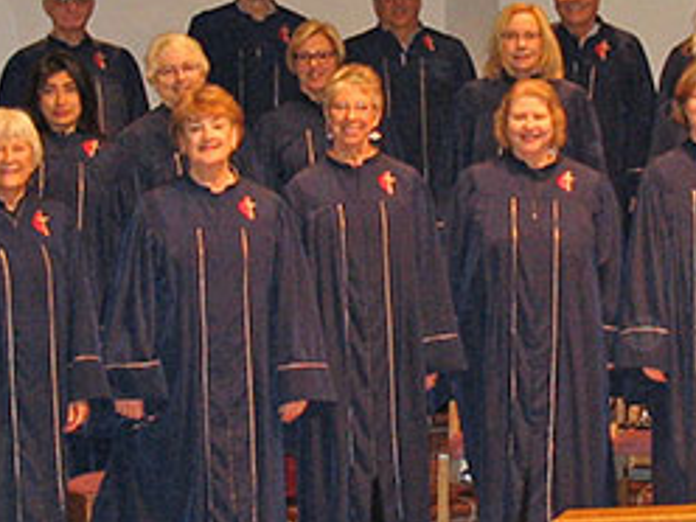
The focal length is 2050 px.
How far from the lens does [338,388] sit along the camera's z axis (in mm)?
5851

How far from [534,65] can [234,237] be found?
4.38 ft

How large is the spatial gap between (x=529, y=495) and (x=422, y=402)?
0.42 meters

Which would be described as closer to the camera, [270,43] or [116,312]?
[116,312]

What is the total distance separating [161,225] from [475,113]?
152cm

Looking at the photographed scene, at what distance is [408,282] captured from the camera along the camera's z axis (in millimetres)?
5901

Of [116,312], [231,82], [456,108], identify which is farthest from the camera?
[231,82]

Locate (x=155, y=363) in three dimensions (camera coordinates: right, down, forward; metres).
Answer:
(-0.52, 0.28, 5.65)

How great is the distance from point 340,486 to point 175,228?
0.88m

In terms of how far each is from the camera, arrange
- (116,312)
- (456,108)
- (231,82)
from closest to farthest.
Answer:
(116,312) < (456,108) < (231,82)

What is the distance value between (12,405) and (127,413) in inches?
12.6

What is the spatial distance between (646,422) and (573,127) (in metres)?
1.19

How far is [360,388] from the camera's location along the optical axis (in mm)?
5891

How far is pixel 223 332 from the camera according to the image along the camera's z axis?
5681 millimetres

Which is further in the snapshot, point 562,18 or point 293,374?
point 562,18

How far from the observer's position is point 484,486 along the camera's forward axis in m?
6.01

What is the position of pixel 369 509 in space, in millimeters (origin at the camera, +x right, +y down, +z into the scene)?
(60, 711, 5890)

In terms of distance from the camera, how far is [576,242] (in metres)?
5.91

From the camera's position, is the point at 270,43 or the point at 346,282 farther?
the point at 270,43

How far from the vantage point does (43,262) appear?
5731 millimetres

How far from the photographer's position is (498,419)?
5989 millimetres

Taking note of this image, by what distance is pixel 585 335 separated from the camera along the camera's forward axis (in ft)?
19.5

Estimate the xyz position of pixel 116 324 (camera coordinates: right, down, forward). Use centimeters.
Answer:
(-62, 17, 567)
